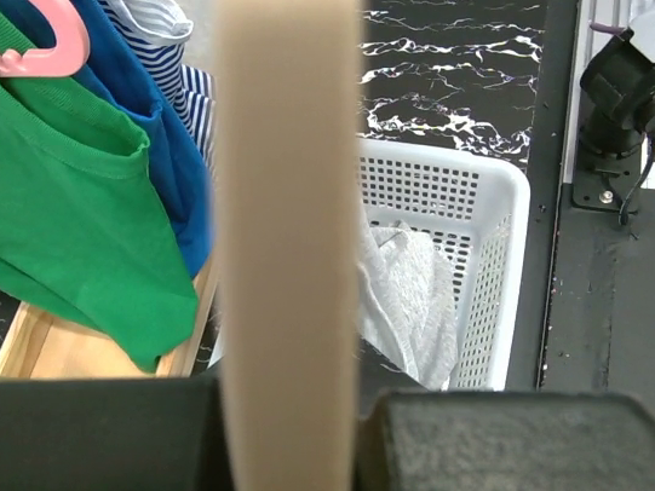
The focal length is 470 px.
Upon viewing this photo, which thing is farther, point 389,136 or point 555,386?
point 389,136

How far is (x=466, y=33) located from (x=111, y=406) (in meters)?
0.76

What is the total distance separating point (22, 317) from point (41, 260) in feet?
0.47

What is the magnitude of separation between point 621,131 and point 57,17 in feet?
1.77

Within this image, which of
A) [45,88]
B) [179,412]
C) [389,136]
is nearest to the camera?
[179,412]

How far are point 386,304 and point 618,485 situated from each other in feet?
1.53

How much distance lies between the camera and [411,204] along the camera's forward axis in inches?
22.26

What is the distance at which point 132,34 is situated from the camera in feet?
1.23

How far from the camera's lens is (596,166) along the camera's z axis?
1.822 ft

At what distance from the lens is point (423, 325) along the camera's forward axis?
491 mm

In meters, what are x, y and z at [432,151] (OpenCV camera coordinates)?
(0.111, -0.099, 0.500)

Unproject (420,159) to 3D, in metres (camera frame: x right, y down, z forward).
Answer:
(0.099, -0.092, 0.505)

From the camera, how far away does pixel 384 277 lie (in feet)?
1.64

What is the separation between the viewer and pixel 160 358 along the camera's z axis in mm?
530

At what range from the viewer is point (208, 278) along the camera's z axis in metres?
0.59

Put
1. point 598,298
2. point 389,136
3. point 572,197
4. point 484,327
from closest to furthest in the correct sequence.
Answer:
point 484,327
point 598,298
point 572,197
point 389,136

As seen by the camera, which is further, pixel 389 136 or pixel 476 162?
pixel 389 136

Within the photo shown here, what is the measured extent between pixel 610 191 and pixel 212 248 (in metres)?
0.47

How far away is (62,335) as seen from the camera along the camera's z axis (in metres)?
0.62

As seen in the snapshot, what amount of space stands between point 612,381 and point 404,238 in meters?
0.25

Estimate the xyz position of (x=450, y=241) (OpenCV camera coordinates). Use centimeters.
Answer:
(14.7, -0.5, 56.6)

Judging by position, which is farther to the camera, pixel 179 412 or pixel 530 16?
pixel 530 16

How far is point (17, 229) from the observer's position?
45.3 cm
